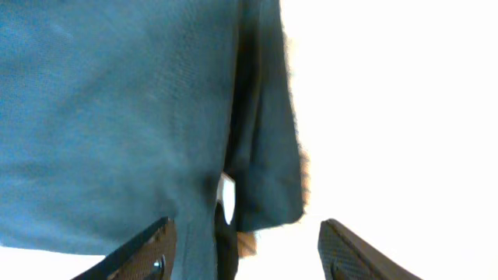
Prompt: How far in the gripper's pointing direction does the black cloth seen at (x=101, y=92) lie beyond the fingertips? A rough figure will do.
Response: Roughly 0.08 meters.

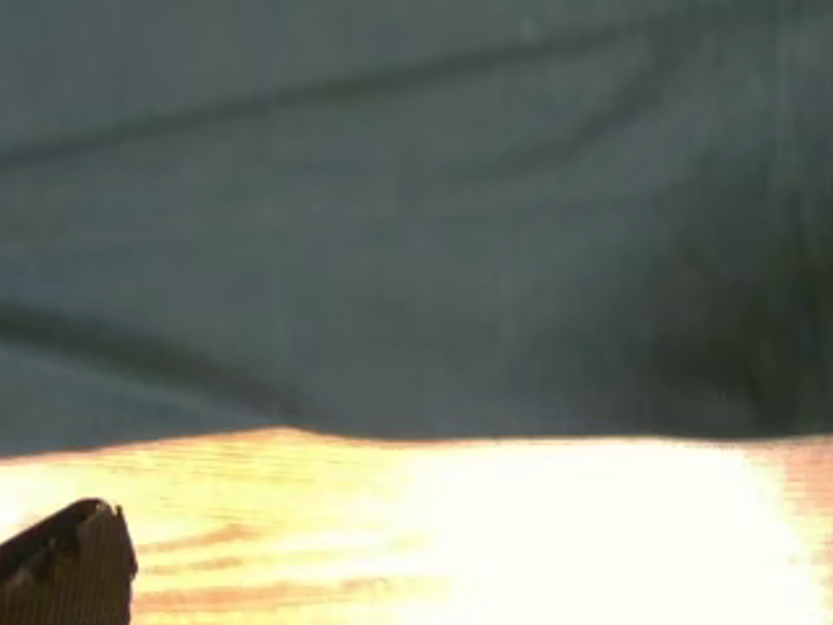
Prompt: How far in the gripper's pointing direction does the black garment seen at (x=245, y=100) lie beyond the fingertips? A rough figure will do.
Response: Roughly 0.22 meters.

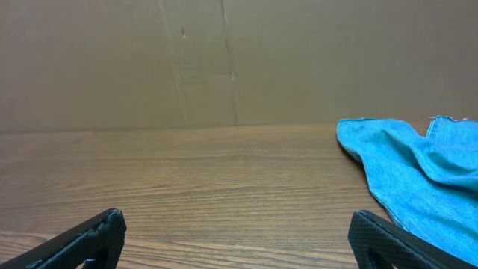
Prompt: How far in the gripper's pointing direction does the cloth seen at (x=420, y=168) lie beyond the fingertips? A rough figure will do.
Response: Roughly 0.24 meters.

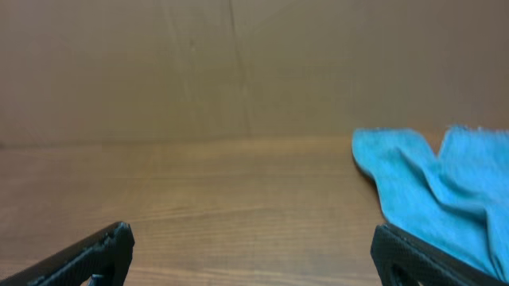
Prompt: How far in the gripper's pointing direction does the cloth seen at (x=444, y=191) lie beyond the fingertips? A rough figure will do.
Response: Roughly 0.25 meters.

